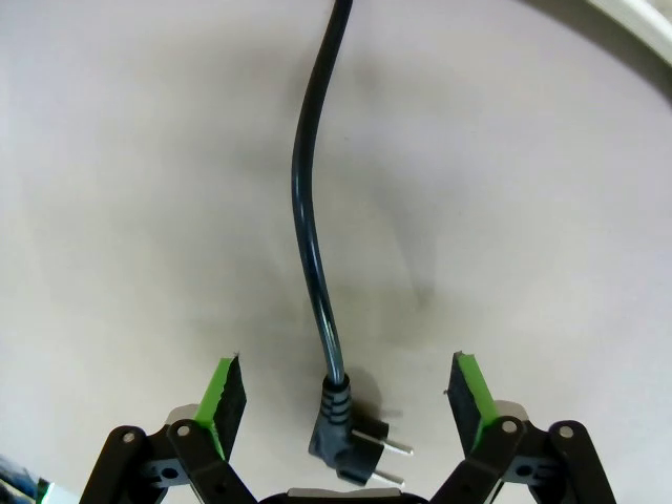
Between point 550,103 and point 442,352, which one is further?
point 442,352

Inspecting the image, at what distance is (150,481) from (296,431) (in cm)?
11.1

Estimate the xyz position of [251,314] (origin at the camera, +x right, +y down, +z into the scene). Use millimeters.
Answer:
(-40, 24, 166)

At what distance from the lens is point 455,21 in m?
0.124

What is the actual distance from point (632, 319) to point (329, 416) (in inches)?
6.91

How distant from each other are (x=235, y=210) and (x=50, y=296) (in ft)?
0.398

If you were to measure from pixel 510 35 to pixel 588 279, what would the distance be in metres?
0.121

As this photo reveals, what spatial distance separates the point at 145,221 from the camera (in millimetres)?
151

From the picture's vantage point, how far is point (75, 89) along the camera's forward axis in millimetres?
129

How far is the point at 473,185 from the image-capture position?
14.7 cm

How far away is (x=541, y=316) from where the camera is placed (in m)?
0.169

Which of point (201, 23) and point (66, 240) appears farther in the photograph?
point (66, 240)

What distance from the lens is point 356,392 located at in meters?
0.182

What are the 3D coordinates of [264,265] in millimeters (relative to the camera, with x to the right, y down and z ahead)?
(-33, 2, 158)

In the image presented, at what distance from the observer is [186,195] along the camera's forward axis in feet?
0.485

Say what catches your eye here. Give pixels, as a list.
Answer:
- cable (309, 210)

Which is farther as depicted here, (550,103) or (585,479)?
(550,103)

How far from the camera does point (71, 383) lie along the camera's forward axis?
183 mm
